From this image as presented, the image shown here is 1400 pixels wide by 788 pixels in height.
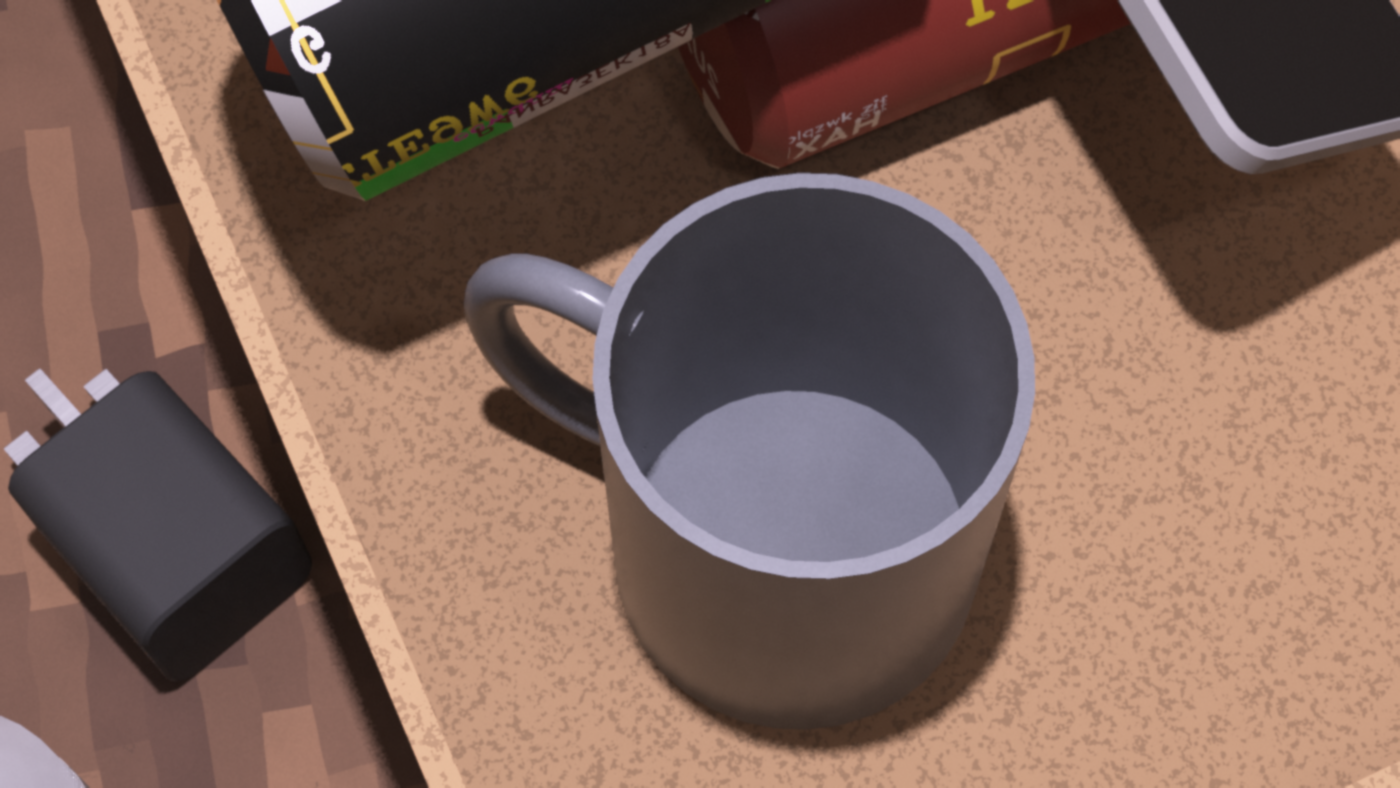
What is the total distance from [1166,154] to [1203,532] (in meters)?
0.10

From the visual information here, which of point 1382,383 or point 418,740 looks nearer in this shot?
point 418,740

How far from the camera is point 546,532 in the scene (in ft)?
1.70

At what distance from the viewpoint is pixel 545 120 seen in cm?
55.9

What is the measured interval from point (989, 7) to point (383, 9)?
14.9 centimetres

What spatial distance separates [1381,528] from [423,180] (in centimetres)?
23.3

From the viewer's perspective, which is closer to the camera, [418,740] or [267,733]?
[418,740]

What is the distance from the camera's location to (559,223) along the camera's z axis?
1.799 ft

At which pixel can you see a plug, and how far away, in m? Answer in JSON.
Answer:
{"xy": [157, 519], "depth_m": 0.483}

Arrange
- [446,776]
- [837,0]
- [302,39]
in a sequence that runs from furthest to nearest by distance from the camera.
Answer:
1. [837,0]
2. [302,39]
3. [446,776]

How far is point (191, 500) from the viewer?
0.48 m

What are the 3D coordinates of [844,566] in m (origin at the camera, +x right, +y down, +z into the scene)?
(0.025, 0.030, 0.409)

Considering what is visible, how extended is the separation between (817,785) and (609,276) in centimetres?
12.8

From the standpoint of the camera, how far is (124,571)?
478 millimetres

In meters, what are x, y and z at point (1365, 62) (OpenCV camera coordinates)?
(0.137, -0.068, 0.482)

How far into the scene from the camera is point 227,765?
1.644 feet

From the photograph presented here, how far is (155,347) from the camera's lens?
0.54 metres

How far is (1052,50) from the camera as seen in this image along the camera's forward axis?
0.54 metres
